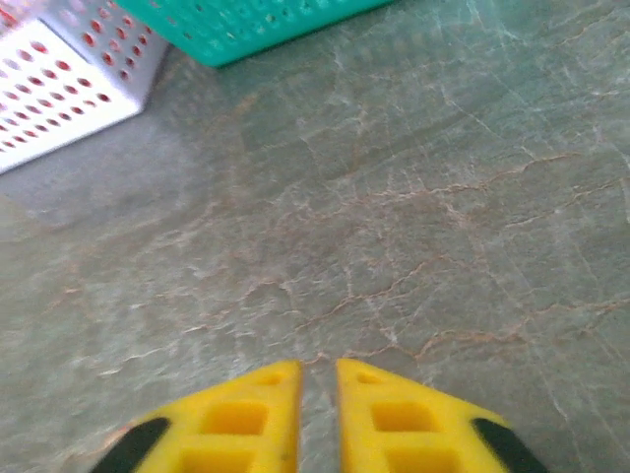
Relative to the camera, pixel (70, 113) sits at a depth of 28.8 cm.
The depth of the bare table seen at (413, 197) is 14.6 cm.
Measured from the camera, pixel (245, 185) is 19.3 cm away.
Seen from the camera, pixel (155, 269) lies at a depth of 19.4 cm.
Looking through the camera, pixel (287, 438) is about 6.4 cm away.
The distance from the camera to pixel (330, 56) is 21.4 cm.
